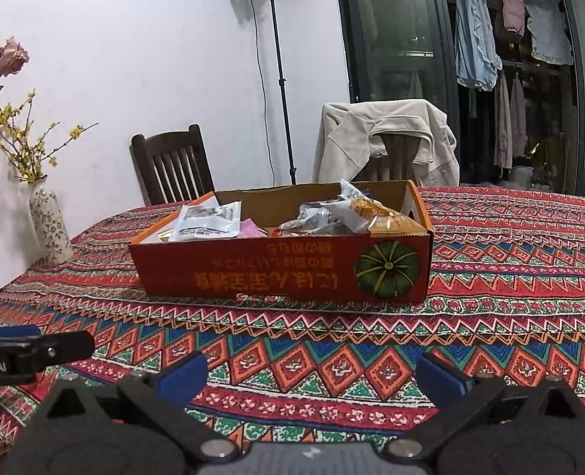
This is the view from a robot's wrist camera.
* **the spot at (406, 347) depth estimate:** 22.3 cm
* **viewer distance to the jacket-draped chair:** 116.4 cm
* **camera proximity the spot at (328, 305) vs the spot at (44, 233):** the spot at (328, 305)
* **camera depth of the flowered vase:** 52.8 cm
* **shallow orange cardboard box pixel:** (278, 272)
